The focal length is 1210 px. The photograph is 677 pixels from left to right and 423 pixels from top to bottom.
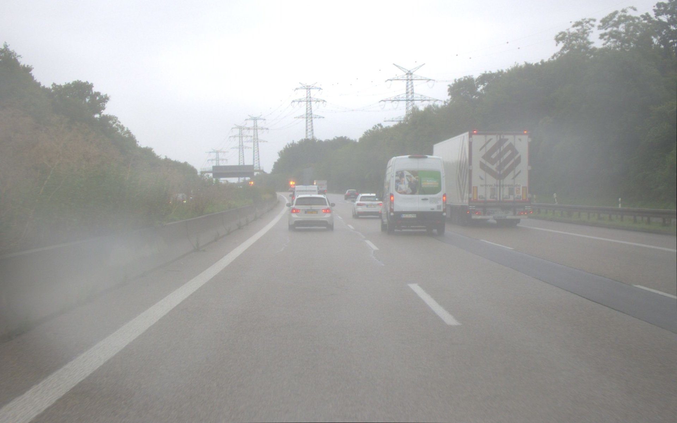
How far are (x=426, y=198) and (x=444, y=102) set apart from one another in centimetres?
985

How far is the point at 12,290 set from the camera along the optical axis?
1255 cm

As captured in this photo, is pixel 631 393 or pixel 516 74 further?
pixel 516 74

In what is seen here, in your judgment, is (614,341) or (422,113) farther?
(422,113)

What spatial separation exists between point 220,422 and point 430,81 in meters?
41.7

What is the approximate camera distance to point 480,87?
161ft

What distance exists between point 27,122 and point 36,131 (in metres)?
0.32

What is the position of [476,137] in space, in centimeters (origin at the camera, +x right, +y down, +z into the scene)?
(569, -282, 4903)

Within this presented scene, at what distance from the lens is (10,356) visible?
438 inches

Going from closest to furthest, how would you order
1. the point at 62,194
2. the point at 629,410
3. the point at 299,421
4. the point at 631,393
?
1. the point at 299,421
2. the point at 629,410
3. the point at 631,393
4. the point at 62,194

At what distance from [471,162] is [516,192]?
2.19 metres

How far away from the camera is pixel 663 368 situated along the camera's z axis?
10.5 m

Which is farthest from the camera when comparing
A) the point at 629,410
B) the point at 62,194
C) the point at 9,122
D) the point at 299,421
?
the point at 62,194

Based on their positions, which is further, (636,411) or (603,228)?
(603,228)

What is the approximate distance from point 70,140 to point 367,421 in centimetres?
1312

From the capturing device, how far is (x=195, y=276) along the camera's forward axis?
2182 cm

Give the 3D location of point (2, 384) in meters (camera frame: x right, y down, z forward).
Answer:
(-2.66, 1.40, 9.63)

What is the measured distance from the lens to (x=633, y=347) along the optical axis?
12.1 m

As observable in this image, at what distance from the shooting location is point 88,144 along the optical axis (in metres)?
20.2

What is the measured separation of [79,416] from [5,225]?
16.6 ft

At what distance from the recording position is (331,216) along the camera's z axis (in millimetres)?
44816

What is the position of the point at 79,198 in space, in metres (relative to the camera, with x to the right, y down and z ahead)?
(-3.70, -0.12, 17.41)

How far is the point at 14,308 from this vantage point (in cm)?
1255
